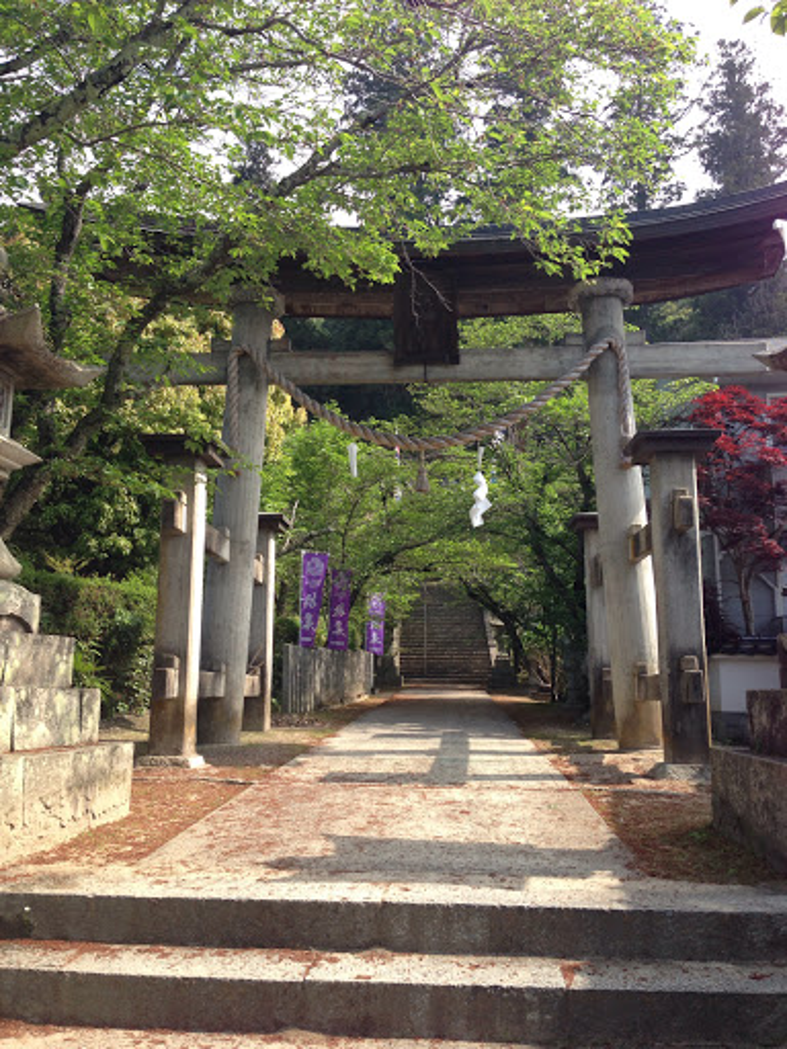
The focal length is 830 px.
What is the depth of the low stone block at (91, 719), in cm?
517.6
